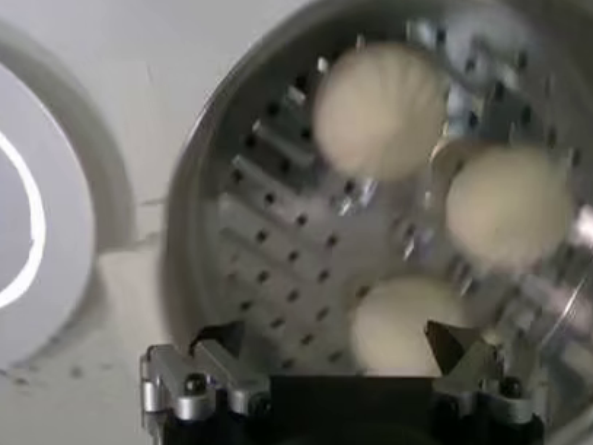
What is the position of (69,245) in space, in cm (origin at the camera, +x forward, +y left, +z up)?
(43.3, 20.3, -2.1)

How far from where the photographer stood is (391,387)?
16.1 centimetres

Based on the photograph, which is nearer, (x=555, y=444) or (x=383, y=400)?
(x=383, y=400)

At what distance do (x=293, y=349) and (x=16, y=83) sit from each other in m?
0.300

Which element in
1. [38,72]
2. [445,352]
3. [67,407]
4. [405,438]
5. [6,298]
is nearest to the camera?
[405,438]

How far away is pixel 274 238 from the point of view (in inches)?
12.19

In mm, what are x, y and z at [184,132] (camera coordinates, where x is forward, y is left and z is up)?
(423, 98, 80)

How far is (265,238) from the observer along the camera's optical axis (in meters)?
0.310

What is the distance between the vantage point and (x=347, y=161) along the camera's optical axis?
0.254m

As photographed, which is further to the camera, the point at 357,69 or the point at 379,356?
the point at 379,356

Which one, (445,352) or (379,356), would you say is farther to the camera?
(379,356)

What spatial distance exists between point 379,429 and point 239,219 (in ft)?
0.610

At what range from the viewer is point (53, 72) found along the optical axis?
1.311 feet

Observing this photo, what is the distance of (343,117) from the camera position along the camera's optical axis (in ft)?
0.800

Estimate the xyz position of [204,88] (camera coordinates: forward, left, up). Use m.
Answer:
(0.413, 0.079, 0.116)

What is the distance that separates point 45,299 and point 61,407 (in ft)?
0.427

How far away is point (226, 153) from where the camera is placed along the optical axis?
0.946 ft

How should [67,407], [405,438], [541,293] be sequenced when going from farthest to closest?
[67,407]
[541,293]
[405,438]

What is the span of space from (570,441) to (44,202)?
1.434ft

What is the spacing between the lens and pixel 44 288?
44.8 cm

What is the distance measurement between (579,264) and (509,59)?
0.152 meters

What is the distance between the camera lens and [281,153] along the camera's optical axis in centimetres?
29.3

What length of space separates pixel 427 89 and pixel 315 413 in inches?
6.73
